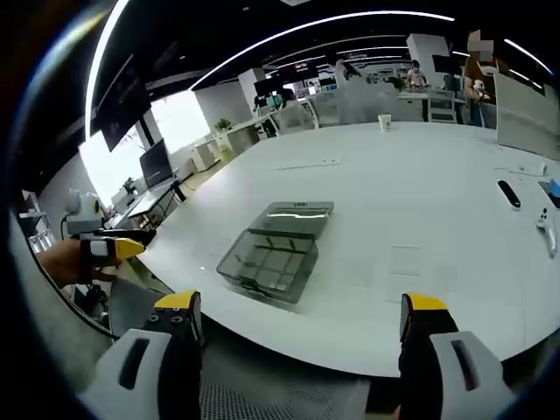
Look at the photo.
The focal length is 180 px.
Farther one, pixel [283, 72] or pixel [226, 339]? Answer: pixel [283, 72]
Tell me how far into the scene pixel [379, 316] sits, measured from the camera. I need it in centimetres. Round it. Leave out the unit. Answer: 21
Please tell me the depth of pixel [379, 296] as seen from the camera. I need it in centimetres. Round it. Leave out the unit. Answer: 23
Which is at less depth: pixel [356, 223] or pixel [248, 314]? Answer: pixel [248, 314]
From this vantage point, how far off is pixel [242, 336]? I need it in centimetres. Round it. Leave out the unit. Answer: 24
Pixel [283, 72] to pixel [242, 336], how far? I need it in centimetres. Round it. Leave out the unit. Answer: 336
